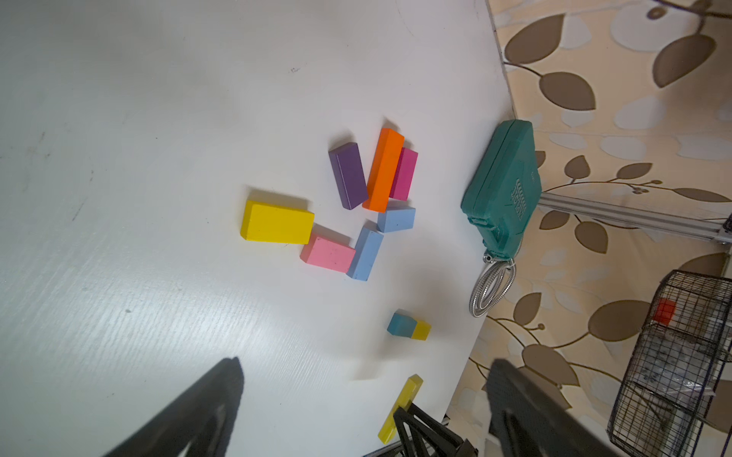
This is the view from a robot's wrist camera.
**how far ahead of the gripper tips is the pink block at pixel (408,159) along its axis
Measure in mm. Number only.**
256

**is the small yellow block at pixel (273,224) more right than the gripper fingers
Write 1 for yes and 0 for no.**
0

**Quick sanity check: is the teal block at pixel (402,326) closer than 800 millimetres to the end effector tips? Write 1 for yes and 0 for no.**
1

**Tell me the up/down offset of the orange bar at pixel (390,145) relative to the end effector's line of sight in the wrist image. Measure in mm. Number only. Count up as positive.**
35

